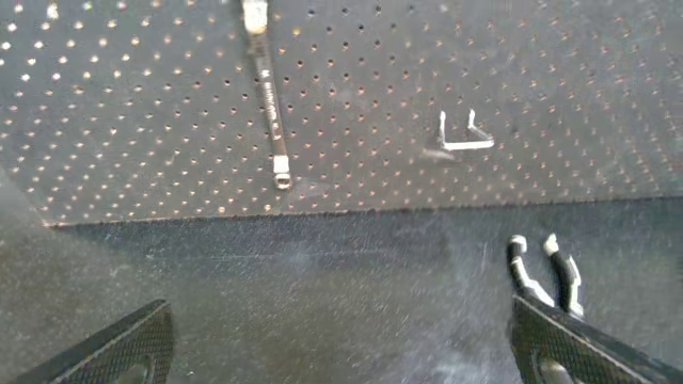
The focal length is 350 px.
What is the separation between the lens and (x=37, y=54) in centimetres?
27.7

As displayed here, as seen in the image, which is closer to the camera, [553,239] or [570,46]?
[570,46]

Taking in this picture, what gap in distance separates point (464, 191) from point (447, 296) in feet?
0.383

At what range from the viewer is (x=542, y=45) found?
0.932 feet

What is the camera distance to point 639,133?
33.8 centimetres

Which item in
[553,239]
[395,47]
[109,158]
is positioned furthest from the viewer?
[553,239]

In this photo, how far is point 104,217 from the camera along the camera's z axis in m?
0.389

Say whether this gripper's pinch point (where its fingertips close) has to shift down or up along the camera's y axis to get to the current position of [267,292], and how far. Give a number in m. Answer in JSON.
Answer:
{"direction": "down", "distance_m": 0.063}

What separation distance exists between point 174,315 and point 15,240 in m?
0.222

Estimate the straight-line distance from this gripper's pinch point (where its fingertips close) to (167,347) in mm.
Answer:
48

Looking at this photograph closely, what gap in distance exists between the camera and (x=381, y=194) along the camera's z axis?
38.0 centimetres

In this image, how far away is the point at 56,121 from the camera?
1.029 ft

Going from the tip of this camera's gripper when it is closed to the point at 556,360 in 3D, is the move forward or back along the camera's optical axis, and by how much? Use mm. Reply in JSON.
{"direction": "back", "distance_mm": 24}

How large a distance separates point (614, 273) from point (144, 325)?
42.2 centimetres

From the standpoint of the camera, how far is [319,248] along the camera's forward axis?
0.369 m

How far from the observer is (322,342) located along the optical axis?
12.29 inches

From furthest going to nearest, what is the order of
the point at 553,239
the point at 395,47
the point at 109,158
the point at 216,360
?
the point at 553,239 > the point at 109,158 > the point at 216,360 > the point at 395,47

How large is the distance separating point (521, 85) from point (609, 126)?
10.9 centimetres

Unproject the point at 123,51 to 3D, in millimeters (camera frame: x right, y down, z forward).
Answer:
(-171, -114, 278)

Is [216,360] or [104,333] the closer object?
[104,333]

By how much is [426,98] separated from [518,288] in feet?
0.671

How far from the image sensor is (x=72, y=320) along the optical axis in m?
0.331

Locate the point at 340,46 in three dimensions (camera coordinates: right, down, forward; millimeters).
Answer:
(5, -119, 281)

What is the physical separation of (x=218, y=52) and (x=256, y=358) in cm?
26.4

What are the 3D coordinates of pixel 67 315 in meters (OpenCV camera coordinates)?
(-0.260, 0.119, 0.334)

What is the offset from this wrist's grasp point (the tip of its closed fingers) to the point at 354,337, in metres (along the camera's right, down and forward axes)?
(0.018, 0.096, 0.217)

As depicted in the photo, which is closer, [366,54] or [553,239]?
[366,54]
